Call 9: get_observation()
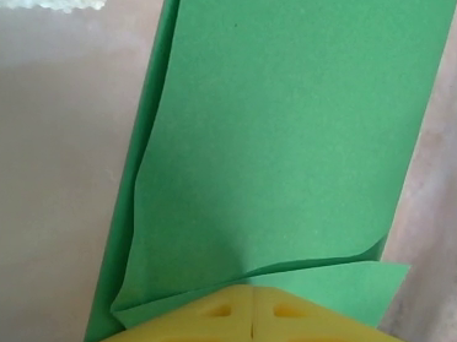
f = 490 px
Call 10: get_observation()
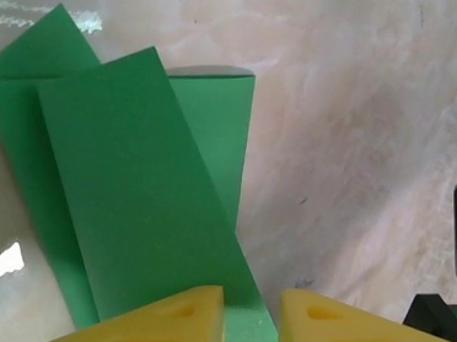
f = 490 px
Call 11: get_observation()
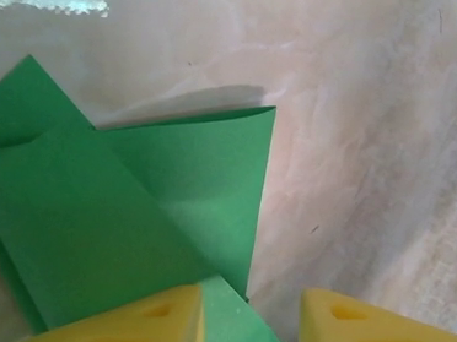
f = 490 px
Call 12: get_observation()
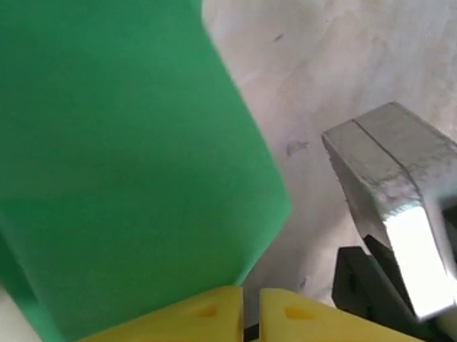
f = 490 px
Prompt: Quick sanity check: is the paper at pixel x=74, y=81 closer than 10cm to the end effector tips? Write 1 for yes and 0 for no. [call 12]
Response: 1

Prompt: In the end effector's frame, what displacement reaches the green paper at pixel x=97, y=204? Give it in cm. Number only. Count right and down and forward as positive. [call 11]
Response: -2.7, -2.5, 0.0

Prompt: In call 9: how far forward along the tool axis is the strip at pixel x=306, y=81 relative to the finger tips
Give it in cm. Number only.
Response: 1.7

